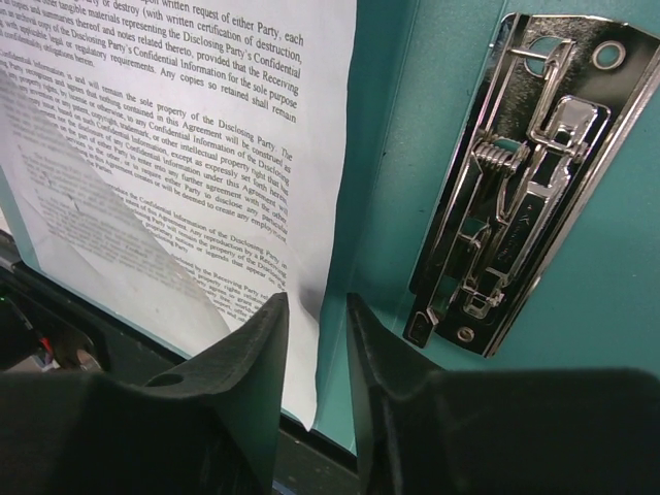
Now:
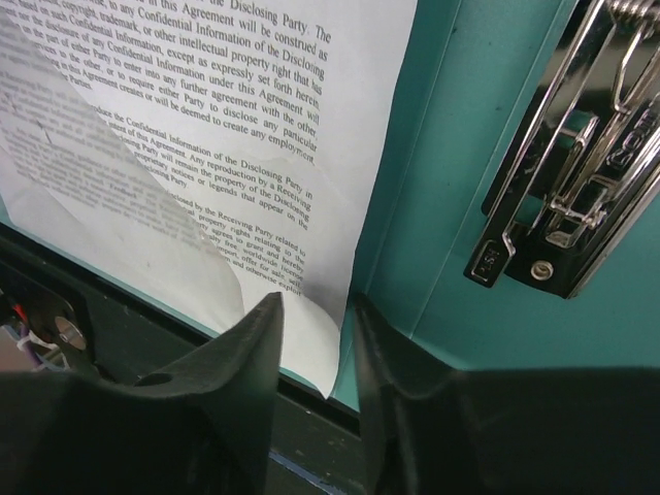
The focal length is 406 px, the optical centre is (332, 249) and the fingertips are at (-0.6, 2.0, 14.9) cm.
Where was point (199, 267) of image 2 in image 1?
[199, 315]
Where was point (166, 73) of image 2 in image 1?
[170, 168]
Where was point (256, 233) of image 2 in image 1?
[245, 291]
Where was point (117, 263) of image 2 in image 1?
[130, 308]
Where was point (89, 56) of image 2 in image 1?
[111, 151]
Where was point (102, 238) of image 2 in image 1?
[118, 287]
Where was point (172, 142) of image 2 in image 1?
[176, 218]
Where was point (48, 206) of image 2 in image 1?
[74, 259]
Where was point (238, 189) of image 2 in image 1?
[229, 256]
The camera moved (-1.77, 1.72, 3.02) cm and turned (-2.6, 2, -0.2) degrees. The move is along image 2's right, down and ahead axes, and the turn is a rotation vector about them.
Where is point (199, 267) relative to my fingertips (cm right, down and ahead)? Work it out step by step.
Match in image 1: (199, 315)
Lens distortion: small
Without the rotation = (199, 315) rotated by (2.6, -2, 0.2) degrees = (184, 296)
Disparity in y = 296 - 267 = 29 px
Pixels from centre = 296 - 249 = 47 px
Depth = (focal length * move down - pixels from centre * move ahead) / disparity = (406 * 1.72 - 47 * 3.02) / 29 = (698.32 - 141.94) / 29 = 556.38 / 29 = 19.2 cm
Right of the camera = (x - centre x) * depth / focal length = (199 - 332) * 19.2 / 406 = -6.3 cm
Down from the camera = (y - centre y) * depth / focal length = (267 - 249) * 19.2 / 406 = 0.9 cm
From the fingertips = (right, down, depth) - fingertips = (-6.3, 0.9, 19.2) - (-0.6, 2.0, 14.9) = (-5.7, -1.1, 4.3) cm
Would the fingertips close on that exact spot? no
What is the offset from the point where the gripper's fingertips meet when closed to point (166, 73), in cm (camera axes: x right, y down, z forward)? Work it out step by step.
Match in image 1: (170, 168)
Lens distortion: small
Without the rotation = (170, 168) rotated by (2.6, -2, 0.2) degrees = (152, 147)
Disparity in y = 147 - 73 = 74 px
Pixels from centre = 147 - 249 = -102 px
Depth = (focal length * move down - pixels from centre * move ahead) / disparity = (406 * 1.72 - (-102) * 3.02) / 74 = (698.32 - (-308.04)) / 74 = 1006.36 / 74 = 13.6 cm
Right of the camera = (x - centre x) * depth / focal length = (166 - 332) * 13.6 / 406 = -5.6 cm
Down from the camera = (y - centre y) * depth / focal length = (73 - 249) * 13.6 / 406 = -5.9 cm
From the fingertips = (right, down, depth) - fingertips = (-5.6, -5.9, 13.6) - (-0.6, 2.0, 14.9) = (-5.0, -7.9, -1.3) cm
Would the fingertips close on that exact spot? no
